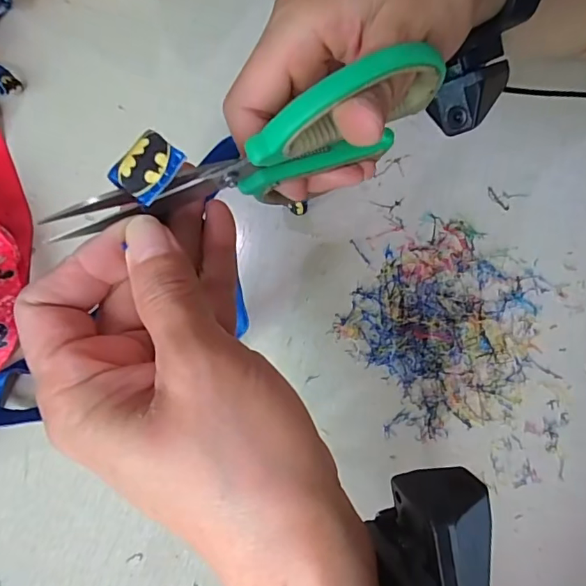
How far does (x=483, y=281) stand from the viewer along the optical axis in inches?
11.56

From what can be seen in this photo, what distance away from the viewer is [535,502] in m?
0.242

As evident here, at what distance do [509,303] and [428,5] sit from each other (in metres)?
0.178

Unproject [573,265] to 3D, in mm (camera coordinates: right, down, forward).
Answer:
(179, -17, 301)

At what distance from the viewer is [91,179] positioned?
33.1 centimetres

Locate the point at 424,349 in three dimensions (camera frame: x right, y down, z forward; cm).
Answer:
(7.6, 3.3, 27.4)

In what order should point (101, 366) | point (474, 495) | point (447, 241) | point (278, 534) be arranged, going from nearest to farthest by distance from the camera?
point (278, 534) → point (101, 366) → point (474, 495) → point (447, 241)

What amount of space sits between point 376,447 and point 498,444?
0.067 meters

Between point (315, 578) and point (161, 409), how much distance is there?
0.058 metres

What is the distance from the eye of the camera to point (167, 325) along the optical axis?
0.450 feet

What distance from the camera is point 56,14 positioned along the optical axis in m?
0.396

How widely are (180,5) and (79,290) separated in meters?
0.332

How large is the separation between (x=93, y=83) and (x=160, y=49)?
0.060 metres

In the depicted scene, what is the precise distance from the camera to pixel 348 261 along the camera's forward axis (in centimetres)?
30.3

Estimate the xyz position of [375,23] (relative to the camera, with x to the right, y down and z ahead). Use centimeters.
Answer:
(3.0, -9.7, 17.7)

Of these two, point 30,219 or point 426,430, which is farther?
point 30,219

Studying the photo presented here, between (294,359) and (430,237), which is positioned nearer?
(294,359)

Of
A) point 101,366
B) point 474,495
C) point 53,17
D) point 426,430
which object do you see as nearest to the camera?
point 101,366

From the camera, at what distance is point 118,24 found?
15.48 inches

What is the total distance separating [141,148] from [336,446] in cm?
17.6

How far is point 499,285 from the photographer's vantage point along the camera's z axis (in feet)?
0.962

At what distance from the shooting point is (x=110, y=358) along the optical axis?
14.5 cm

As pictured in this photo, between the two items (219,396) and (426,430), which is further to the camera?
(426,430)
